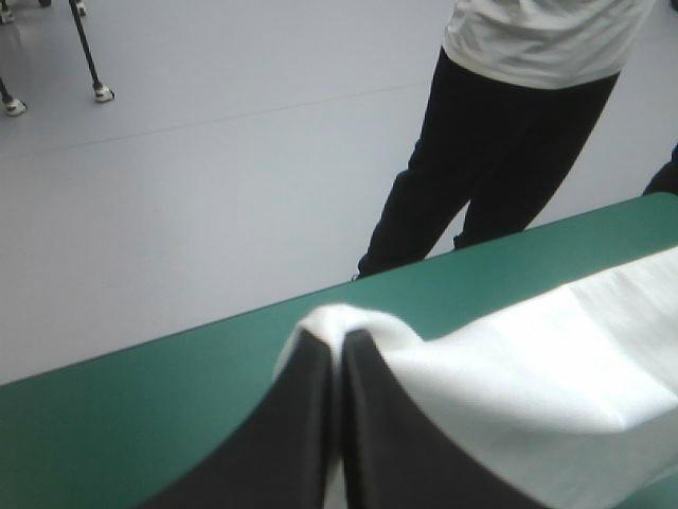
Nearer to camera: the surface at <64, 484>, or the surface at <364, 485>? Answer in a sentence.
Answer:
Pretty sure it's the surface at <364, 485>.
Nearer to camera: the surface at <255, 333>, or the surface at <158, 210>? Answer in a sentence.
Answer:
Pretty sure it's the surface at <255, 333>.
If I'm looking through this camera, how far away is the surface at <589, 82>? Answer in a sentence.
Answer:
It's roughly 816 mm from the lens.
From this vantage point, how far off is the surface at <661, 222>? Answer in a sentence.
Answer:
The camera is 776 mm from the surface at <661, 222>.
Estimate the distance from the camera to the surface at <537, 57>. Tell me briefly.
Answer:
Roughly 716 mm from the viewpoint.
